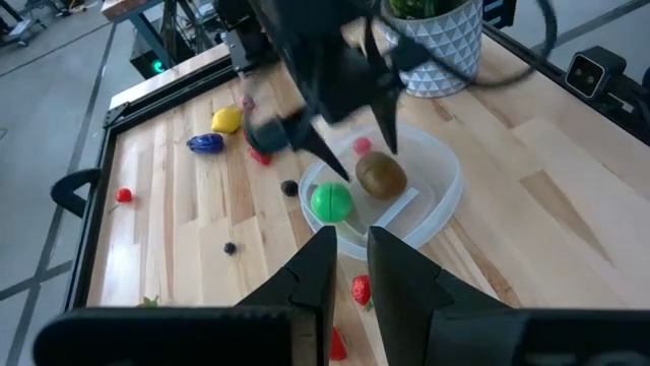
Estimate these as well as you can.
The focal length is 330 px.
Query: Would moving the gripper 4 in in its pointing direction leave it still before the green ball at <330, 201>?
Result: Yes
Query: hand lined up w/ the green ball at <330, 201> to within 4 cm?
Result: No
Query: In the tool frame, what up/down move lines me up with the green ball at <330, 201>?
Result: Down 3.5 in
